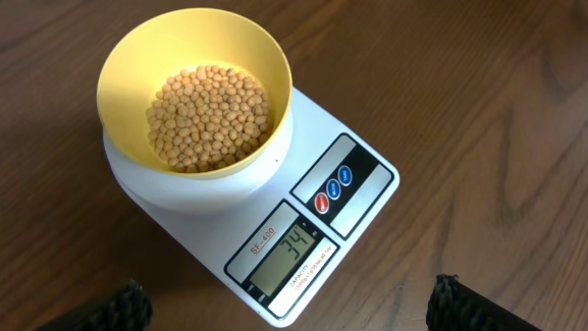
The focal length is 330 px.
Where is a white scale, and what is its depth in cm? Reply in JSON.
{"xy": [272, 243], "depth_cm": 23.9}
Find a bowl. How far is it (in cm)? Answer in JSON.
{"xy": [193, 37], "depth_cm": 23.5}
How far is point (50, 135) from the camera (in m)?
0.28
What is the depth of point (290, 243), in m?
0.24
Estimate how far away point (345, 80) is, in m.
0.31
